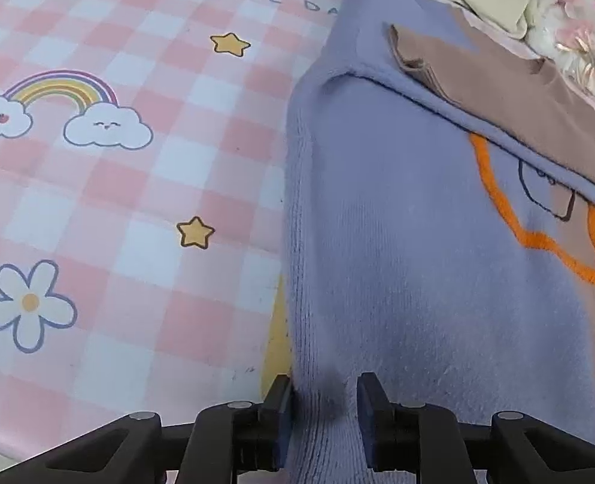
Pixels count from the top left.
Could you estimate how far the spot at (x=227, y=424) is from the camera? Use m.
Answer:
0.089 meters
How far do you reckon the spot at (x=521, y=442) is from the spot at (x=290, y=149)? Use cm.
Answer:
17.2 centimeters
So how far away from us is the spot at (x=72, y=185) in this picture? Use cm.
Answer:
18.0 centimeters
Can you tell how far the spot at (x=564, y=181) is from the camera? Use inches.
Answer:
11.9 inches
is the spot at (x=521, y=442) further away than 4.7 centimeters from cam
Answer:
yep
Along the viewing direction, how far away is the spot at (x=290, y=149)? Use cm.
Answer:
21.6 centimeters
